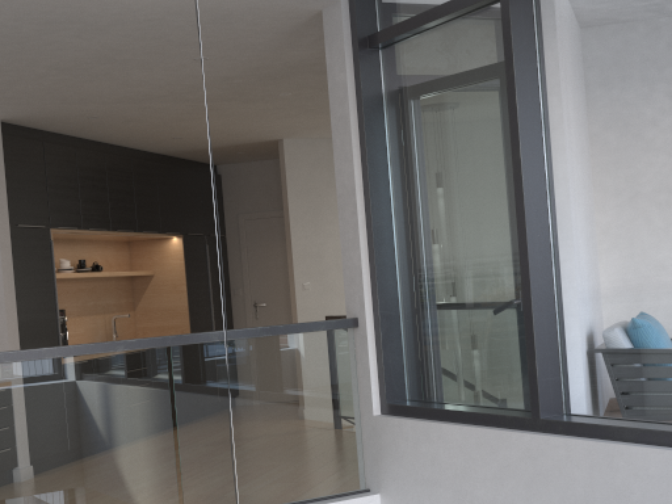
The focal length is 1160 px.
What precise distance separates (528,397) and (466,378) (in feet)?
1.51

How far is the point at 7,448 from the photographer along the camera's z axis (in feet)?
16.7

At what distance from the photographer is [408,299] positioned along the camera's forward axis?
583cm

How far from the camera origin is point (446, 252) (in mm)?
5518

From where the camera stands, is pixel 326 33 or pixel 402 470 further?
pixel 326 33

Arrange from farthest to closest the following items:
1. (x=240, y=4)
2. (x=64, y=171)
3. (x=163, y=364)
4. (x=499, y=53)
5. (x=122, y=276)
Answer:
(x=122, y=276)
(x=64, y=171)
(x=240, y=4)
(x=163, y=364)
(x=499, y=53)

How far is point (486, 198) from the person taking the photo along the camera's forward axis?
522cm

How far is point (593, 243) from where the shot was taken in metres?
4.61

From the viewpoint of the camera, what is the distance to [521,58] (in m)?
4.82

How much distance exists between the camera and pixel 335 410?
5.88m

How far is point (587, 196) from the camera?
4629 mm

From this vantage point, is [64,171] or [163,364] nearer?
[163,364]

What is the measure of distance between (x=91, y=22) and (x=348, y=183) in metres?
1.54

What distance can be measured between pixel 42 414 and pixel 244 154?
23.9ft

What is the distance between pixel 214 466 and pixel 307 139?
6186mm

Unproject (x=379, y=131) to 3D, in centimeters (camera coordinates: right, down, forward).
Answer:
(22, -61, 592)

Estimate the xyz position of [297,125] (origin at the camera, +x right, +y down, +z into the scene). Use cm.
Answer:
(-34, -111, 1036)

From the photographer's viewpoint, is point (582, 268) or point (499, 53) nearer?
point (582, 268)

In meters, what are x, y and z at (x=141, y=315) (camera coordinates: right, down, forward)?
(-2.00, 0.66, 12.03)

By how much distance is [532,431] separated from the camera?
4.81 meters

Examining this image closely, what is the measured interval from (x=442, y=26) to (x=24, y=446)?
2.68 meters

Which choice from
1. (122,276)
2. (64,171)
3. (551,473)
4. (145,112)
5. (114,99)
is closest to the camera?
(551,473)

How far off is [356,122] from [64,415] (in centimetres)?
203
